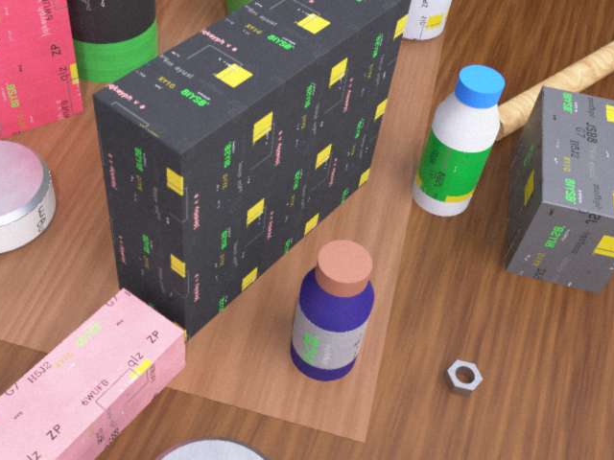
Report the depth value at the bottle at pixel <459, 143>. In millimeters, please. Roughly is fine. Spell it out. five hundred eleven millimetres
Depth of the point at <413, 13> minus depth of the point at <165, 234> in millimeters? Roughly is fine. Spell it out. two hundred eighty-five millimetres
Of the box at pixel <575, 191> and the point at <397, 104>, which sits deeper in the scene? the point at <397, 104>
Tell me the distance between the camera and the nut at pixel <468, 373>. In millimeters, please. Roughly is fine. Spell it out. four hundred seventy-two millimetres
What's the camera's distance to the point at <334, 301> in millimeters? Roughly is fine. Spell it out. four hundred six millimetres
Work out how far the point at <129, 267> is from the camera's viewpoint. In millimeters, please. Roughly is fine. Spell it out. four hundred fifty-six millimetres
